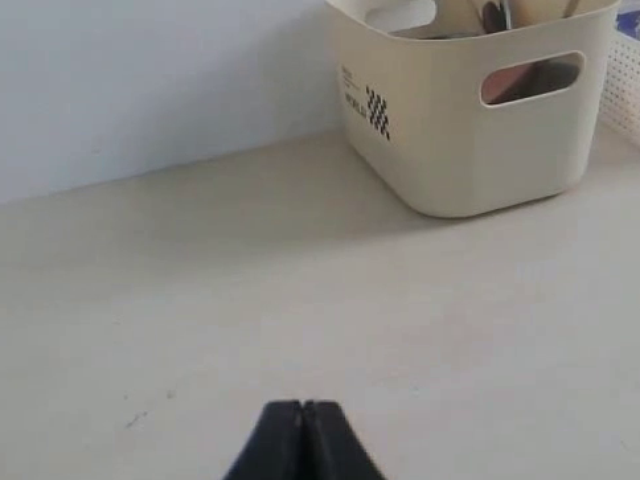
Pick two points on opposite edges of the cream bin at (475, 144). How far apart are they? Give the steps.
Real span ≈ 22.2 cm
Opposite edges: (341, 102), (598, 102)
Span in pixels = 598 - 341 = 257 px
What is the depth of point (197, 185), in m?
0.636
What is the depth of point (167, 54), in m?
0.620
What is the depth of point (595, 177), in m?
0.545
